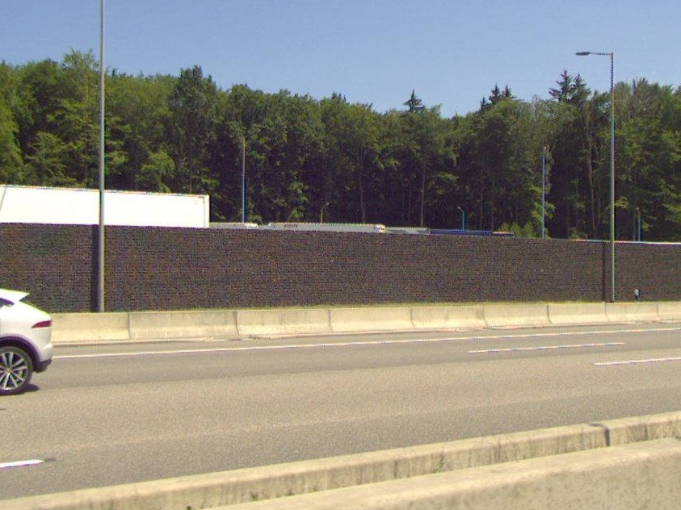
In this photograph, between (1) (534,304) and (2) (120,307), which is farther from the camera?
(1) (534,304)

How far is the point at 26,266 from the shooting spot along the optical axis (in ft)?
81.8

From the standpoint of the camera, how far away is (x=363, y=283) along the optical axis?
32.5m

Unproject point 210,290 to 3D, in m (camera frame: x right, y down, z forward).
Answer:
(-4.74, 1.25, 28.62)

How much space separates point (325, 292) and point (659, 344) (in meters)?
14.0

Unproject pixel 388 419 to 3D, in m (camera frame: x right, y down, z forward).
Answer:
(0.56, 1.88, 9.53)

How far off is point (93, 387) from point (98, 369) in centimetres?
66

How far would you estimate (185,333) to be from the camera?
2330cm

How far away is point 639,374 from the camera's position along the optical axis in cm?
1397

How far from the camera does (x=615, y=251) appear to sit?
41372mm

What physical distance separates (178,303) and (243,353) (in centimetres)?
1051

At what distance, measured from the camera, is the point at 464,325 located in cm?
2863

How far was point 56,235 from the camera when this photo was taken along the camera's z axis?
25478mm

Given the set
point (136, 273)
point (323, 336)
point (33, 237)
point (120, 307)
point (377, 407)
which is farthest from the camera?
point (136, 273)

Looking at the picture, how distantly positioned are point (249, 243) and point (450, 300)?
7778 mm

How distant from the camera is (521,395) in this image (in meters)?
11.4

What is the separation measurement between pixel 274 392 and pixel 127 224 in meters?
16.9

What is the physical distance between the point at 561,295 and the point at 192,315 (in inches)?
807

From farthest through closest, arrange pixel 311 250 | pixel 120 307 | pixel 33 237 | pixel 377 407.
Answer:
pixel 311 250 → pixel 33 237 → pixel 120 307 → pixel 377 407

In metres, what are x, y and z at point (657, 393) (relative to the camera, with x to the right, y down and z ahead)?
(4.45, 1.88, 11.55)

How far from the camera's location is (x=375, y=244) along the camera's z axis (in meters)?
32.9

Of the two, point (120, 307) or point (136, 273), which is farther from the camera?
point (136, 273)
